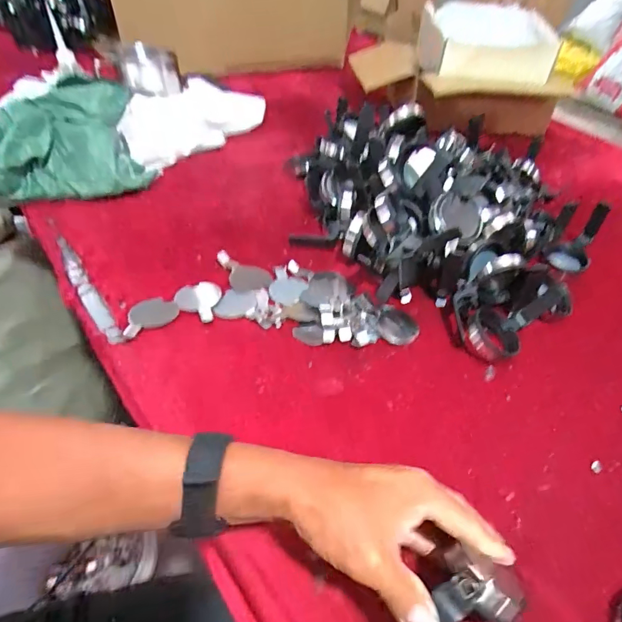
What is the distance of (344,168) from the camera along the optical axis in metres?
0.783

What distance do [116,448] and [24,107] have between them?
67.7 centimetres

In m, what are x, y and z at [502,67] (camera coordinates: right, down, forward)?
(0.442, -0.549, 0.991)

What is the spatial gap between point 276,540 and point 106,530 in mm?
128

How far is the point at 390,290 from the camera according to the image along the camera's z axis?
0.610 m

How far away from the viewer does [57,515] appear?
0.282 metres

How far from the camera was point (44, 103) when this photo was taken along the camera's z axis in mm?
776

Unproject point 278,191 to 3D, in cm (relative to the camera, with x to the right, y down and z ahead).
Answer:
(-4.9, -20.9, 81.7)

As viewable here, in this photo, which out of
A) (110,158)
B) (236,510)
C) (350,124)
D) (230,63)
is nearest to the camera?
(236,510)

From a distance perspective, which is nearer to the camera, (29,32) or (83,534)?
(83,534)

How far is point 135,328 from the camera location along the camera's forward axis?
550mm

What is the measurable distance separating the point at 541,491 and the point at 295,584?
0.254 meters

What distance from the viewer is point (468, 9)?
3.701 feet

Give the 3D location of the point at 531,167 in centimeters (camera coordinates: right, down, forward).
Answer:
(42.6, -27.3, 80.6)

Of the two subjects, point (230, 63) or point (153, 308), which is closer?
point (153, 308)

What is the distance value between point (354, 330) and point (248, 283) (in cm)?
17.1

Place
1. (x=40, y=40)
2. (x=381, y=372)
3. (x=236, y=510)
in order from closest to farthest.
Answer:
(x=236, y=510)
(x=381, y=372)
(x=40, y=40)

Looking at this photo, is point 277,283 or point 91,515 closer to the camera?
point 91,515

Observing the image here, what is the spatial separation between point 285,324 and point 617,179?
96.1 cm

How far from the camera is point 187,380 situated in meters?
0.516

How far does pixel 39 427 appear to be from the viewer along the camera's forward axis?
306mm

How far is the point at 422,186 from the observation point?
2.129ft

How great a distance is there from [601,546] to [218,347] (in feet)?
1.502
